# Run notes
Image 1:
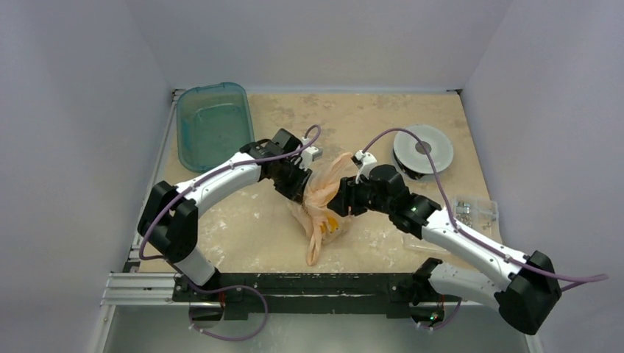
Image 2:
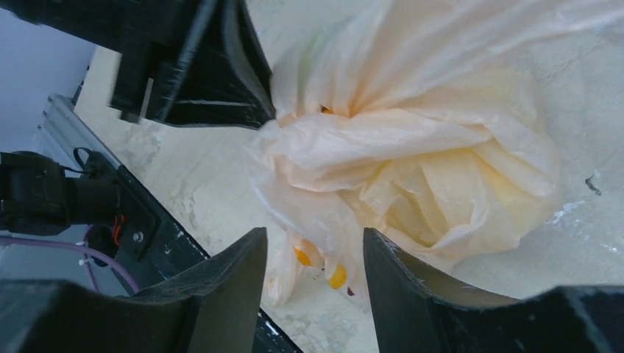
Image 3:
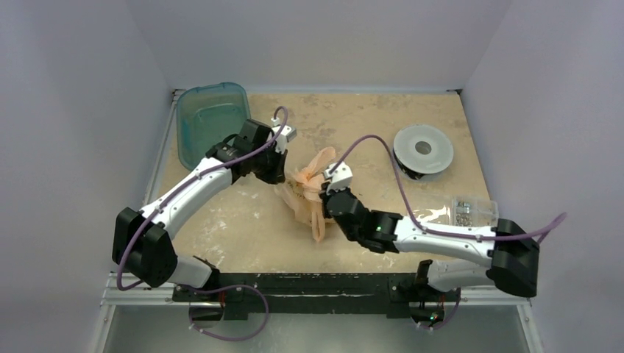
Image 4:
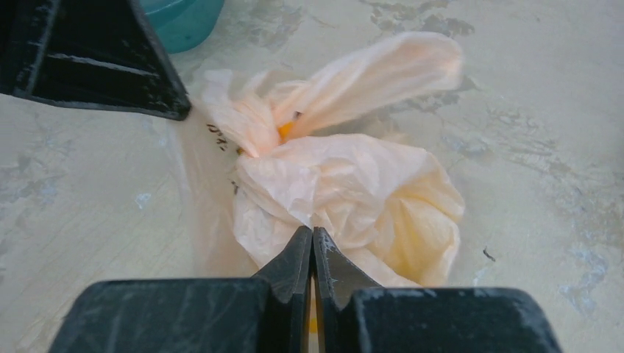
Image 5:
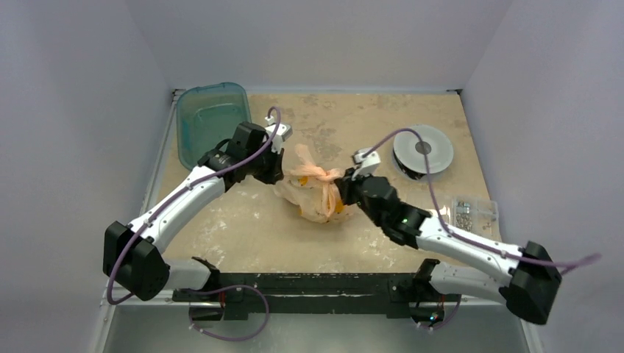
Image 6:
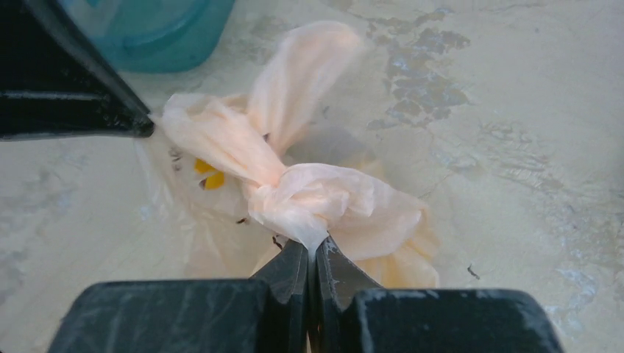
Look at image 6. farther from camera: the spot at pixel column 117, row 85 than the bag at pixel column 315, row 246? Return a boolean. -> True
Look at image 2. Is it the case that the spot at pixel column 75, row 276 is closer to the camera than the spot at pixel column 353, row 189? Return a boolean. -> False
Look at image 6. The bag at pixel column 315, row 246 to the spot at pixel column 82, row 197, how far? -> The distance from the bag at pixel column 315, row 246 to the spot at pixel column 82, row 197 is 39.0 cm.
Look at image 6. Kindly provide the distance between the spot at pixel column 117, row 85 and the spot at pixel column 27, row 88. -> The spot at pixel column 117, row 85 and the spot at pixel column 27, row 88 sit about 3.8 cm from each other.
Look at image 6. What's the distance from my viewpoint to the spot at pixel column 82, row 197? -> The distance between the camera and the spot at pixel column 82, row 197 comes out to 38.2 cm.
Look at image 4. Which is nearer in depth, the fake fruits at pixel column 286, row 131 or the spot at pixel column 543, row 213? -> Of the spot at pixel column 543, row 213 and the fake fruits at pixel column 286, row 131, the one nearer the lens is the fake fruits at pixel column 286, row 131.
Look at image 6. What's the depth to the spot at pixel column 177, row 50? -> From where the picture was taken, the spot at pixel column 177, row 50 is about 37.1 cm away.
